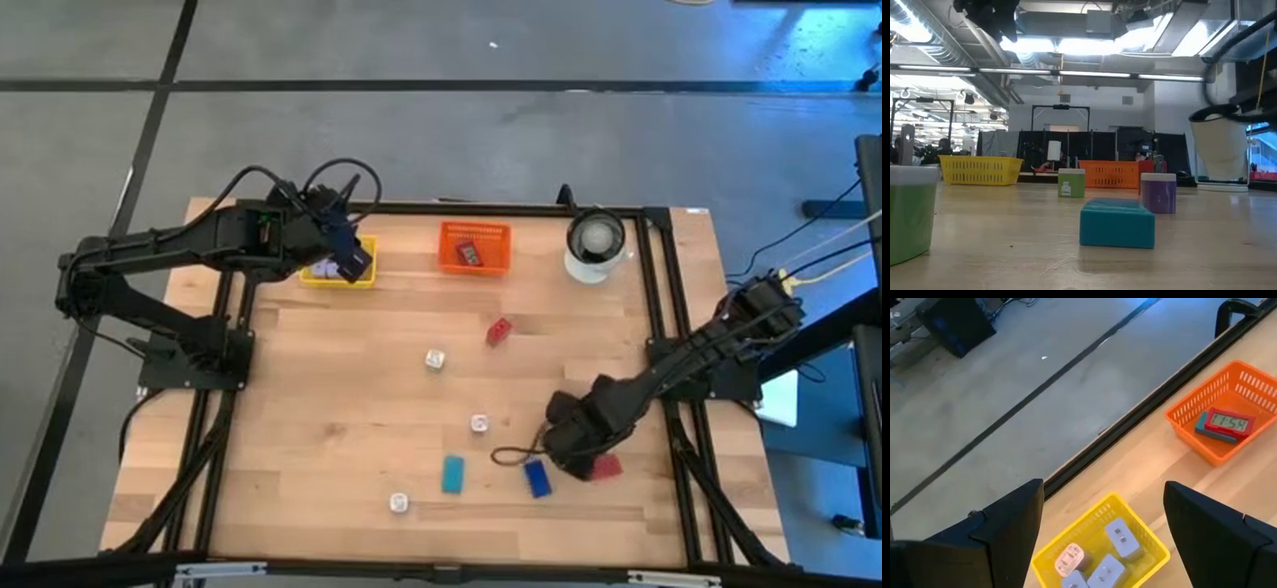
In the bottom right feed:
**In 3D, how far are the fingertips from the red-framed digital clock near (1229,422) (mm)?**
about 358 mm

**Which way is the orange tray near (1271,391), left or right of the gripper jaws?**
right

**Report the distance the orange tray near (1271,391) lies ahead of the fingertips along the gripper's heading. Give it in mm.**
about 293 mm

